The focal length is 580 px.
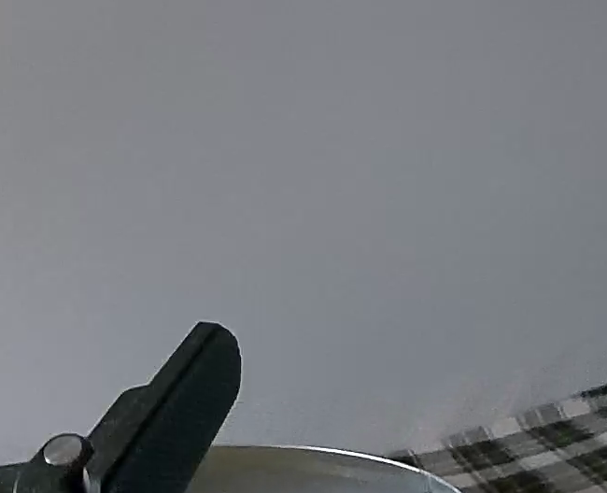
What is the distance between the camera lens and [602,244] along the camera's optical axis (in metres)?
0.460

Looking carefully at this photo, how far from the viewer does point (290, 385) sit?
17.23 inches

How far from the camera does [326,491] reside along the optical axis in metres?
0.319

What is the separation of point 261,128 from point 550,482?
328 millimetres

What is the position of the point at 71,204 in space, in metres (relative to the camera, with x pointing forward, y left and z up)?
(0.415, 0.181, 0.025)

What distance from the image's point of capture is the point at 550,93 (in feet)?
1.461

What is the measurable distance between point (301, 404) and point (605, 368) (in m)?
0.278

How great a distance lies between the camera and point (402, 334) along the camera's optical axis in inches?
17.50

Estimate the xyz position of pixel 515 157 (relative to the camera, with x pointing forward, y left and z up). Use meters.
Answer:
(0.446, -0.175, 0.073)

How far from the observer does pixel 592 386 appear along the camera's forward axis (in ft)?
1.534

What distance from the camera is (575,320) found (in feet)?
1.512

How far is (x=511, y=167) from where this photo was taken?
446 mm

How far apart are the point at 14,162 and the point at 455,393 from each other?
0.397m

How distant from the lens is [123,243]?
0.421 m

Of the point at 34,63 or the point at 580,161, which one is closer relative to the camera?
the point at 34,63

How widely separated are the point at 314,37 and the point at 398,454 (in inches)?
13.20

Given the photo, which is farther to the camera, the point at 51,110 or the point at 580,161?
the point at 580,161

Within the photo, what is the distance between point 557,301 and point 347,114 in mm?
240

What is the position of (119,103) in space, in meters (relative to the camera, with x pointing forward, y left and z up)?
(0.413, 0.145, 0.102)

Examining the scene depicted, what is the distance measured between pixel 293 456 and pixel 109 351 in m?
0.178
